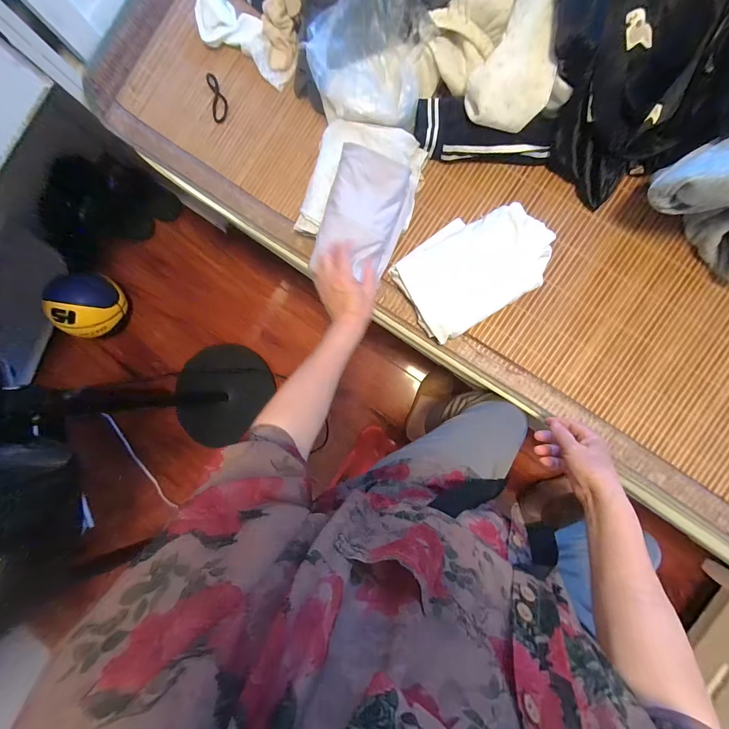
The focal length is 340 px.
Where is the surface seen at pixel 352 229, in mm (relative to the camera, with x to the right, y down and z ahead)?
(-21, -226, 562)

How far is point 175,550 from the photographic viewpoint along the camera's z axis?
18.8 centimetres

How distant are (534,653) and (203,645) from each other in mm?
222

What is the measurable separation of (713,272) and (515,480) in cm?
69.0

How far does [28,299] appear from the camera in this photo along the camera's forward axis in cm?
112.6

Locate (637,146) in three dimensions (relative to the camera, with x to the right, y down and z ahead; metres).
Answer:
(0.444, -0.354, 0.545)

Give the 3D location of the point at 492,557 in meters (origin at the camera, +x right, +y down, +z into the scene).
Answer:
(0.113, 0.171, 0.297)

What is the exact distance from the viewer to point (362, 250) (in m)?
0.58

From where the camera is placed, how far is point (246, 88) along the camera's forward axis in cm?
65.9

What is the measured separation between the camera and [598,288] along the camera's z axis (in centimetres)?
57.8

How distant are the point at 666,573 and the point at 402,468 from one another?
3.313 feet

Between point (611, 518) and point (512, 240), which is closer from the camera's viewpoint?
point (611, 518)

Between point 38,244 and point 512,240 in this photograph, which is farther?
point 38,244

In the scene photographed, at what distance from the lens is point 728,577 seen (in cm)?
83.4

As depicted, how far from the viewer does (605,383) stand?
1.860ft

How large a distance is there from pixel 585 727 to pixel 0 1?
104.9cm

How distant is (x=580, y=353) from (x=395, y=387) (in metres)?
0.63

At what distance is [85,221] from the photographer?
3.641 feet

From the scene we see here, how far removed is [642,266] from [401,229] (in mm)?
413

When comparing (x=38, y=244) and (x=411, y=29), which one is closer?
(x=411, y=29)

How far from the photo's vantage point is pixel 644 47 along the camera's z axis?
1.511ft

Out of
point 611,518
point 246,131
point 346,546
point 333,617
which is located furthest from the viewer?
point 246,131

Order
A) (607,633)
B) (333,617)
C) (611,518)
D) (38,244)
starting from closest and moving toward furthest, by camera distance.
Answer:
(333,617) → (607,633) → (611,518) → (38,244)
